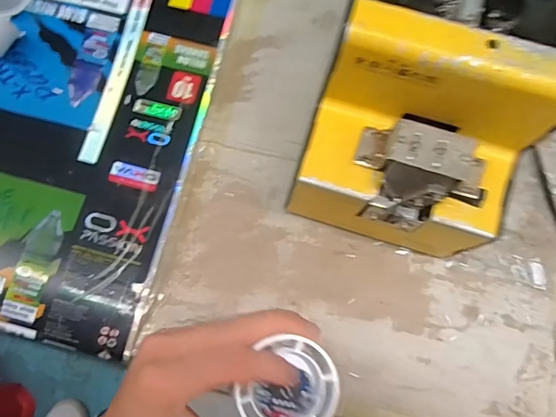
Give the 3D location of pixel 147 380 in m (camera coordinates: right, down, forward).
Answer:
(-0.064, 0.083, 0.216)

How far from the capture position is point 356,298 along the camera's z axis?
1.151ft

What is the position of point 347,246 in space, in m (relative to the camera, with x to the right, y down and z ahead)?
(0.050, 0.029, 0.361)

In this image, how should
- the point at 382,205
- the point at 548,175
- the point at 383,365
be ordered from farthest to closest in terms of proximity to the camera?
the point at 548,175, the point at 383,365, the point at 382,205

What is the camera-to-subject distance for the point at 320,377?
0.799ft

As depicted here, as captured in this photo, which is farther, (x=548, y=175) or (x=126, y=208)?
(x=548, y=175)

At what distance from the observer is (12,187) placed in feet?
1.14

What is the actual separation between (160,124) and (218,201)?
0.08 m

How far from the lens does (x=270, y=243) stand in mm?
358

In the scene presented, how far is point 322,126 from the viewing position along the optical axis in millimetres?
301

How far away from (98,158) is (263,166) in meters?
0.13

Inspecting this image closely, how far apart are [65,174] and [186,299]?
5.43 inches

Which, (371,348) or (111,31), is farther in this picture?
(111,31)

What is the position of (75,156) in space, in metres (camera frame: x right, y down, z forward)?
(-0.163, -0.041, 0.362)

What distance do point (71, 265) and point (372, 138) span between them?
0.752 feet

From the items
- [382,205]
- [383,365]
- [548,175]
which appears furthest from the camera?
[548,175]

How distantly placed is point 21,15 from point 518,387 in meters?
0.49

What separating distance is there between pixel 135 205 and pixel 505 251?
0.28 m

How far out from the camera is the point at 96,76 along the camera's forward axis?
1.272 ft

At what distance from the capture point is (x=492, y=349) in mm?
348

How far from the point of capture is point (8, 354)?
95.2cm

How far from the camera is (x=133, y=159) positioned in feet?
1.21
